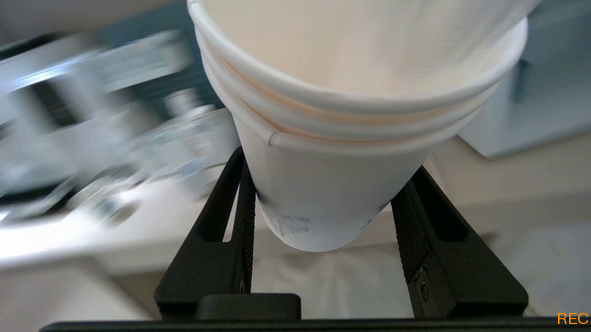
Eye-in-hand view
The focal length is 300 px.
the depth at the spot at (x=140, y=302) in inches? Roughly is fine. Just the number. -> 34
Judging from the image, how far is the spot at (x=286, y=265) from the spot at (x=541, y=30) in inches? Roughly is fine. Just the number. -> 33
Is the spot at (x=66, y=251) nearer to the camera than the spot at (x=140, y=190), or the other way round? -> spot at (x=66, y=251)
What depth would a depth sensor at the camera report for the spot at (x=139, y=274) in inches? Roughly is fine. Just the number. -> 34
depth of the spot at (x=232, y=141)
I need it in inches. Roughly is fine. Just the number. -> 32
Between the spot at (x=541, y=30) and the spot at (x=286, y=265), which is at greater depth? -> spot at (x=286, y=265)
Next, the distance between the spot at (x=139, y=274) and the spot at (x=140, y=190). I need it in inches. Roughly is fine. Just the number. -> 10
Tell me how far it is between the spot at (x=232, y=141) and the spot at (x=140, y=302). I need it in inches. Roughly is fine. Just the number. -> 21
